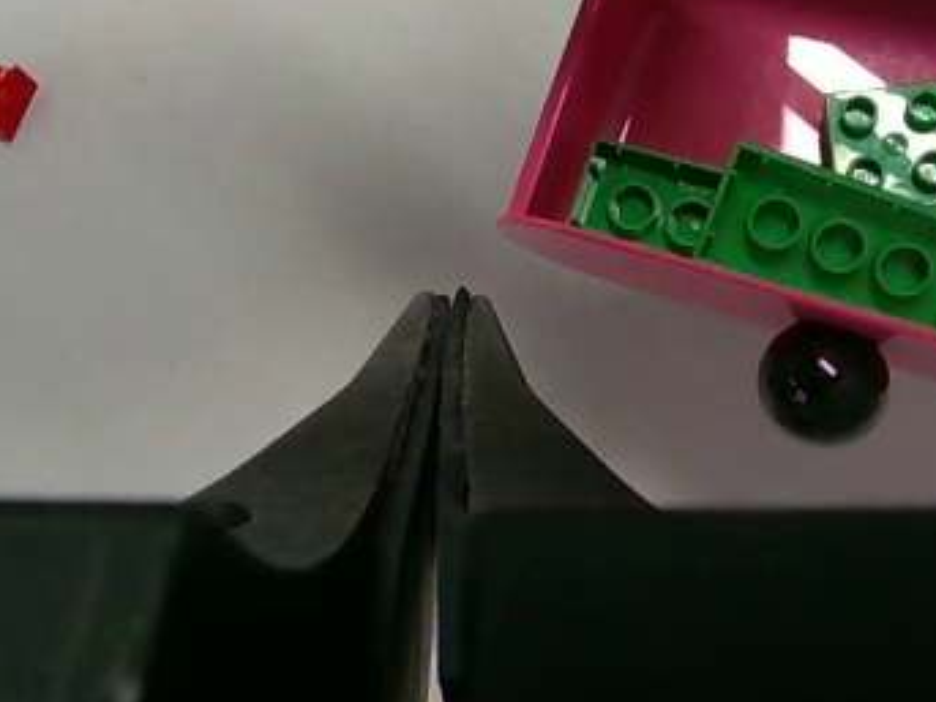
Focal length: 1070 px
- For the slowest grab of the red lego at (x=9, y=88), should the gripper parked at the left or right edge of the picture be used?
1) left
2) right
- 2
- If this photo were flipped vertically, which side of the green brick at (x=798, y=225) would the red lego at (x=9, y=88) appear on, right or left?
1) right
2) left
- 2
